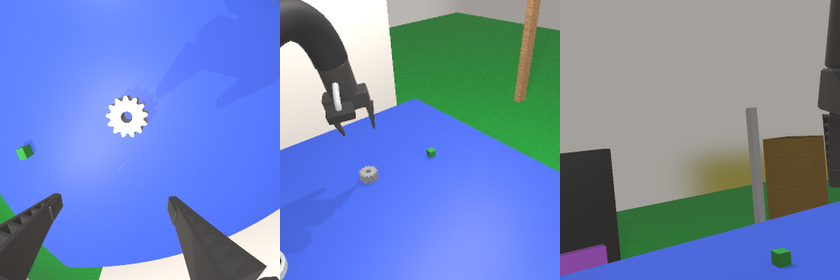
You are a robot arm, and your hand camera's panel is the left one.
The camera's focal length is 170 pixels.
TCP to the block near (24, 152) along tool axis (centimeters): 13.5
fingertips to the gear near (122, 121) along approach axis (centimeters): 10.3
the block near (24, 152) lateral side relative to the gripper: left
